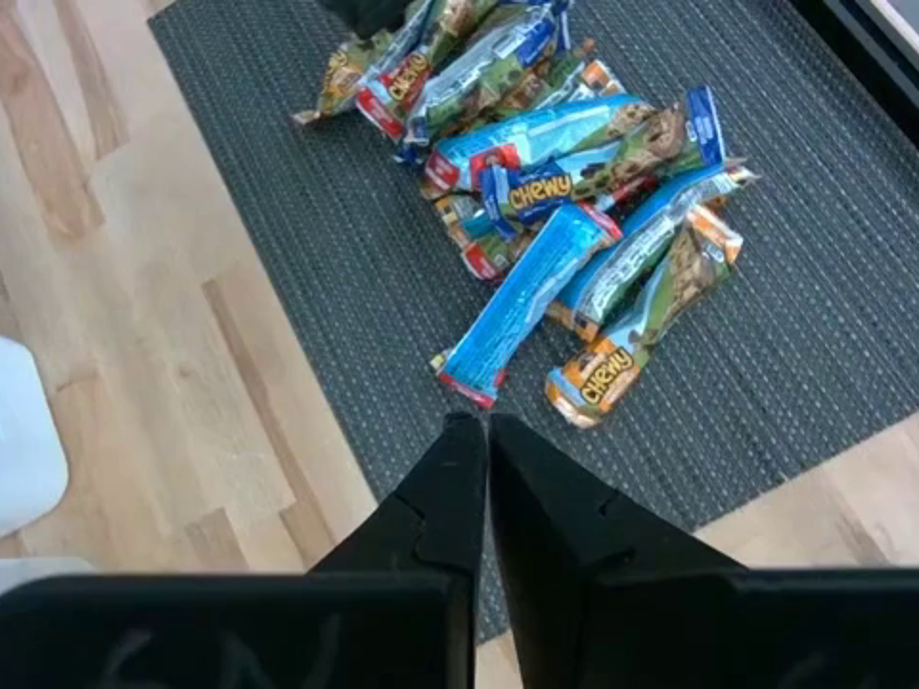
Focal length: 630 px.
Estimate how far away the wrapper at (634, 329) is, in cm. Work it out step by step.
Physical span ≈ 13.3 cm
Opposite edges: (561, 414), (724, 227)
Span in pixels = √((724 − 561)² + (414 − 227)²) = 248 px
Distance = focal length × physical span ÷ span in pixels = 630 × 13.3 ÷ 248 = 33.8 cm
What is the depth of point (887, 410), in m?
0.315
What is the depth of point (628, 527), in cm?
6.6
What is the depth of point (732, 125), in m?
0.360
